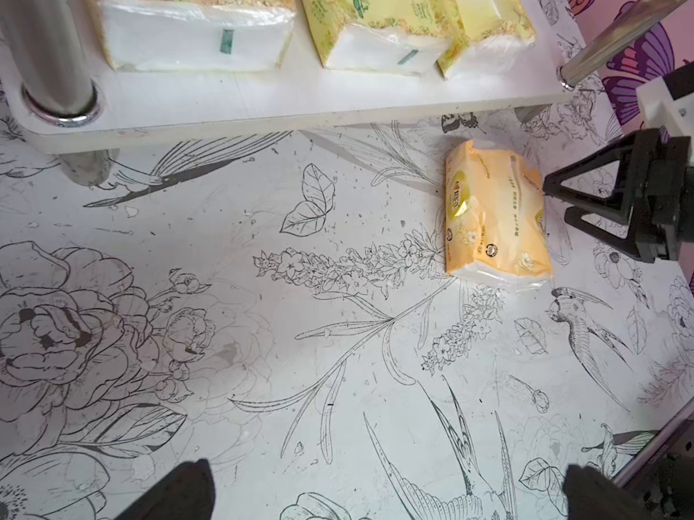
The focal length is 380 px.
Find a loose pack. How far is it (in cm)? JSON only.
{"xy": [495, 222], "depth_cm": 33.5}
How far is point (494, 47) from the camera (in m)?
0.308
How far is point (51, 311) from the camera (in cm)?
20.8
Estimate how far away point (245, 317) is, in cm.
25.5
